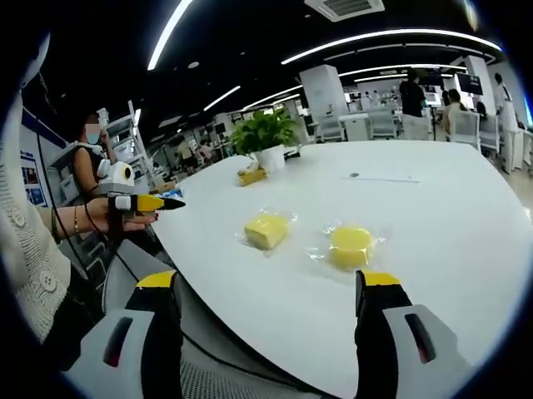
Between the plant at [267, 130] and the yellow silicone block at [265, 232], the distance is 58 cm.
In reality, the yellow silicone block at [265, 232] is 9 cm wide.
